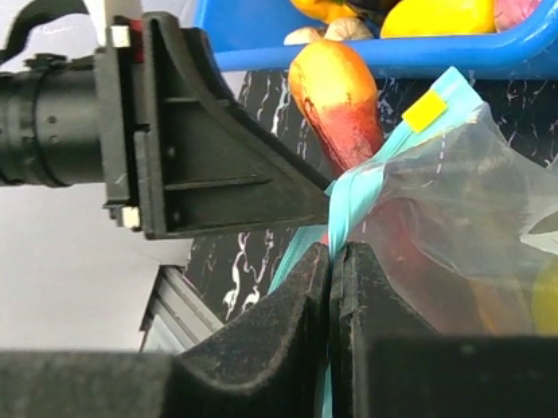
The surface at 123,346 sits 0.81 metres from the camera.
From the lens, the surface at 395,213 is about 0.16 metres away.
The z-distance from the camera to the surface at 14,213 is 0.68 metres.
